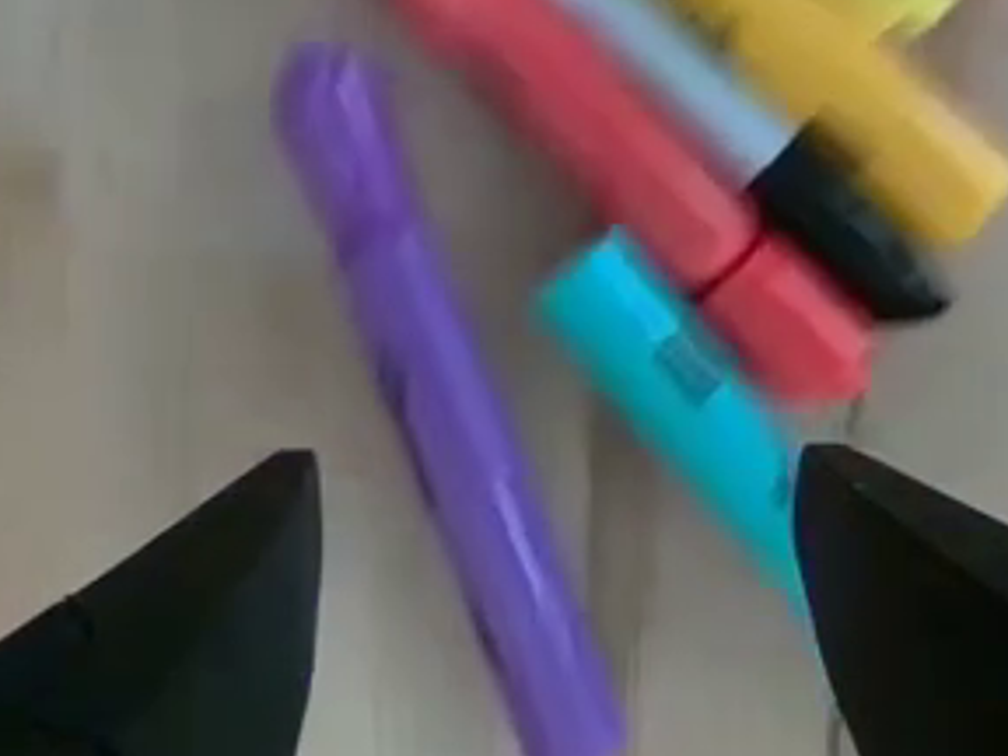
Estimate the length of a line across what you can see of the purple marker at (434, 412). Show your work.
Real size ≈ 1.7 cm
Opposite edges: (395, 427), (493, 390)
Size in the image = √((493 - 395)² + (427 - 390)²) = 105 px
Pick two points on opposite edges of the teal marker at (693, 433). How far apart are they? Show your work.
Real size ≈ 1.8 cm
Opposite edges: (662, 461), (746, 387)
Size in the image = √((746 - 662)² + (461 - 387)²) = 112 px
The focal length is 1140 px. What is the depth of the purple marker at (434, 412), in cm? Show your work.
Distance = focal length × real size / size in the image = 1140 × 1.7 / 105 = 18.5 cm
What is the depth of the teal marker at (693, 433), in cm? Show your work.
Distance = focal length × real size / size in the image = 1140 × 1.8 / 112 = 18.3 cm
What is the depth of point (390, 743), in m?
0.20
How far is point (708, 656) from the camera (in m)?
0.20
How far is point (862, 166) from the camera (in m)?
0.18
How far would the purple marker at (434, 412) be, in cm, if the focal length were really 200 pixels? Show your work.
Distance = focal length × real size / size in the image = 200 × 1.7 / 105 = 3.2 cm
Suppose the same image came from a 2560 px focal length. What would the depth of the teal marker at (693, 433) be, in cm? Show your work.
Distance = focal length × real size / size in the image = 2560 × 1.8 / 112 = 41.1 cm
